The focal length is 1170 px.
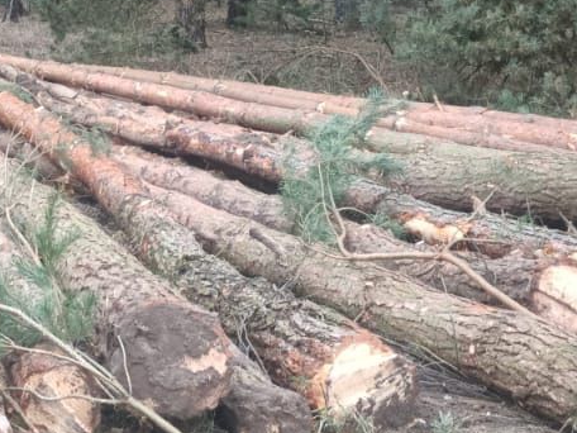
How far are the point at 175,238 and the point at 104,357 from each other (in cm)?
111

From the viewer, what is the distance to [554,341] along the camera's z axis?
4.16 metres

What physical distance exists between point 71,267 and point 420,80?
24.6ft

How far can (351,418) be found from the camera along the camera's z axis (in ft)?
12.9

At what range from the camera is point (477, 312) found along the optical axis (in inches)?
171

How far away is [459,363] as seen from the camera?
4.27m

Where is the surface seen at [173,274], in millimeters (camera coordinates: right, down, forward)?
(-454, 225, 4573)

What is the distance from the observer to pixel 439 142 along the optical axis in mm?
6708

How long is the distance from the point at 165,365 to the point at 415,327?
43.9 inches

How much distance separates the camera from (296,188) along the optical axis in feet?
17.3

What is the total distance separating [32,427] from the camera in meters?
3.67

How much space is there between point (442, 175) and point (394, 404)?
7.85ft

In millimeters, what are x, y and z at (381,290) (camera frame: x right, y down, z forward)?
(334, 274, 4509)

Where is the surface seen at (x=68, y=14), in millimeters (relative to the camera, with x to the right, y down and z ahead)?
(-2149, -1975, 11211)

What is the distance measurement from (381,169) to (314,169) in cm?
75

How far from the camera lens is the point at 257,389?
12.4 feet

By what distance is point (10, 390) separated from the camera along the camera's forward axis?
147 inches
